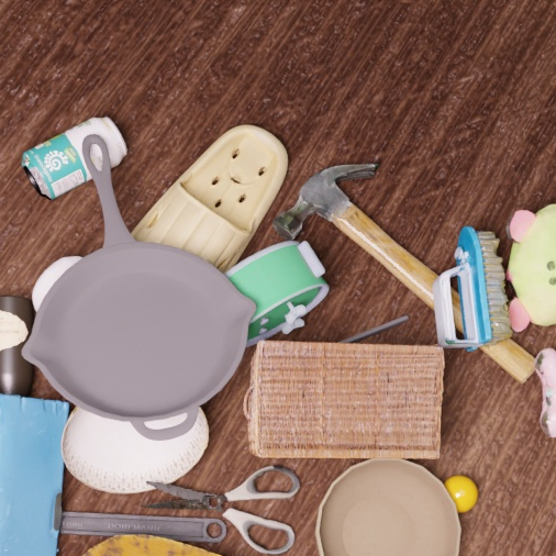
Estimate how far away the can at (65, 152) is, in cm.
106.8
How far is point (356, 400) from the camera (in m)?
0.976
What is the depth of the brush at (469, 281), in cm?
109.7
